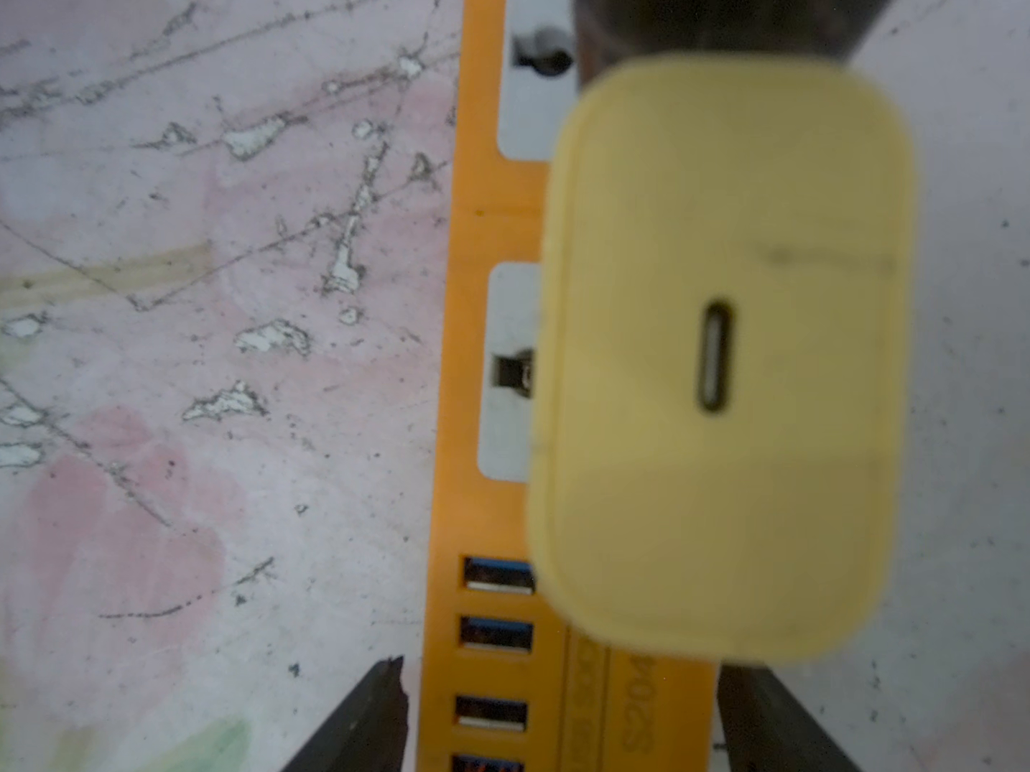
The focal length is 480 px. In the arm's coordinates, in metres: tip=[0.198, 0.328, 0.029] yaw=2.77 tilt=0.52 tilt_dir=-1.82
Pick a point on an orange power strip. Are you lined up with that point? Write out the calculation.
Orange power strip: pixel (563, 727)
Spot straight below the gripper: (562, 685)
Offset right in the image ≈ 0.002 m
Offset up in the image ≈ 0.002 m
Image right, in the arm's axes = (cos(yaw), sin(yaw)) = (cos(2.77), sin(2.77)) = (-0.932, 0.363)
Image up, in the arm's axes = (-sin(yaw), cos(yaw)) = (-0.363, -0.932)
Move = offset right · image right + offset up · image up = 0.002 · (-0.932, 0.363) + 0.002 · (-0.363, -0.932) = (-0.003, -0.001) m
Goal = tip + move = (0.198, 0.328) + (-0.003, -0.001) = (0.195, 0.327) m
Distance to move = √((-0.003)² + (-0.001)²) = 0.003 m
Lined up (within 0.02 m)? 0.003 < 0.02, so yes
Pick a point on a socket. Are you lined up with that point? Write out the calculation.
Socket: pixel (516, 278)
Spot straight below the gripper: (562, 685)
Offset right in the image ≈ -0.007 m
Offset up in the image ≈ 0.069 m
Image right, in the arm's axes = (cos(yaw), sin(yaw)) = (cos(2.77), sin(2.77)) = (-0.932, 0.363)
Image up, in the arm's axes = (-sin(yaw), cos(yaw)) = (-0.363, -0.932)
Move = offset right · image right + offset up · image up = -0.007 · (-0.932, 0.363) + 0.069 · (-0.363, -0.932) = (-0.019, -0.067) m
Goal = tip + move = (0.198, 0.328) + (-0.019, -0.067) = (0.179, 0.261) m
Distance to move = √((-0.019)² + (-0.067)²) = 0.070 m
Lined up (within 0.02 m)? 0.070 ≥ 0.02, so no
